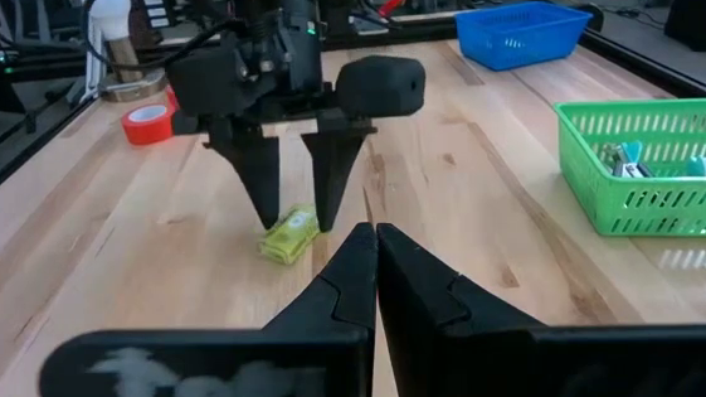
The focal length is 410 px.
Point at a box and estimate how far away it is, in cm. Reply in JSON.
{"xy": [290, 237], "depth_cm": 29.0}
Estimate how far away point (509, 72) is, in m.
0.54
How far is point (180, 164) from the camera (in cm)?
41.2
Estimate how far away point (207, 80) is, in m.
0.22
